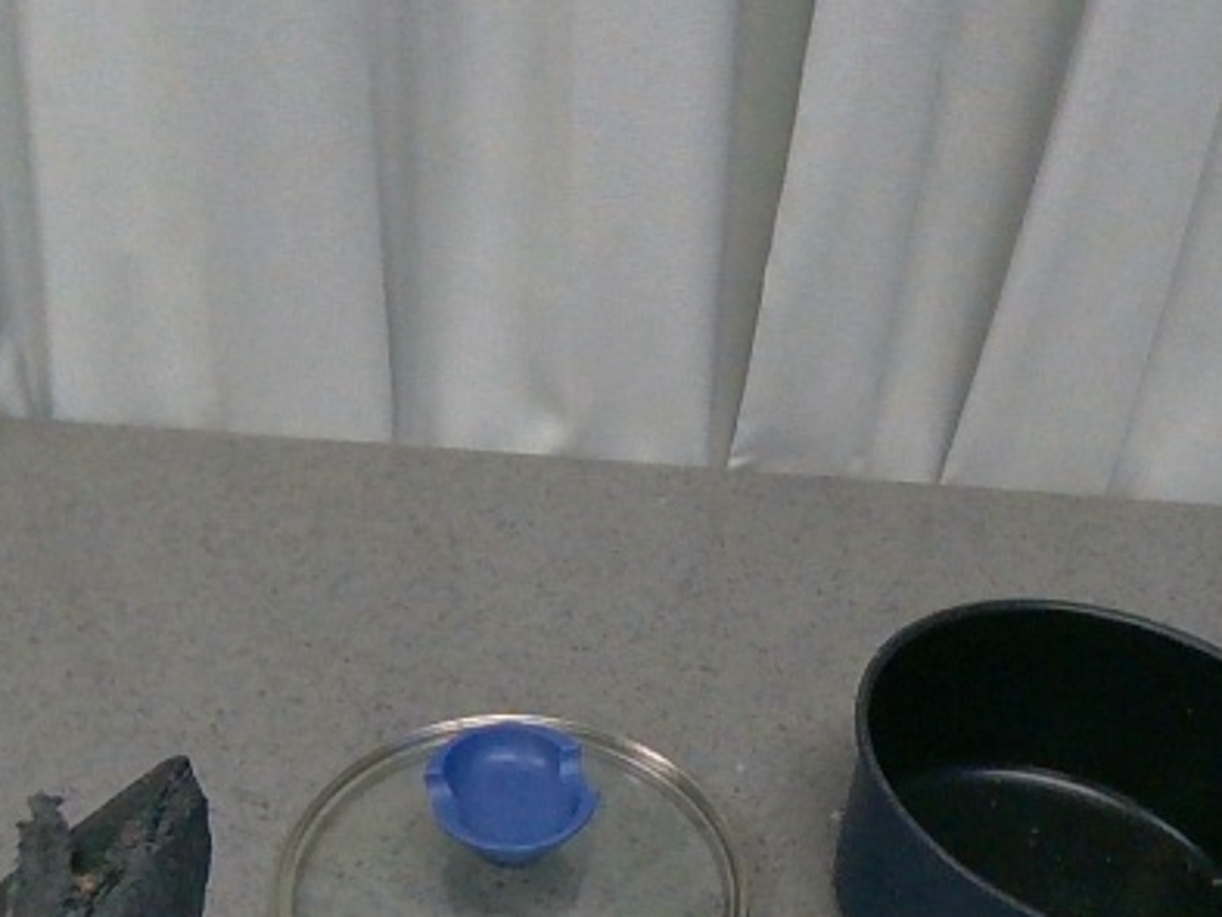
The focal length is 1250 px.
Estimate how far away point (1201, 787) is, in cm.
47.2
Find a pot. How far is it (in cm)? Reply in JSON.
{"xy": [1061, 760], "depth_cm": 50.6}
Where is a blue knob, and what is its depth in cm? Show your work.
Position in the image: (511, 791)
Edges: (435, 819), (579, 768)
Apparent span = √((579 - 435)² + (819 - 768)²) = 153 px
Actual span ≈ 5.3 cm
Distance from the camera = focal length × actual span / apparent span = 1250 × 5.3 / 153 = 43.3 cm
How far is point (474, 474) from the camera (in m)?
0.71
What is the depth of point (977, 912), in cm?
36.1
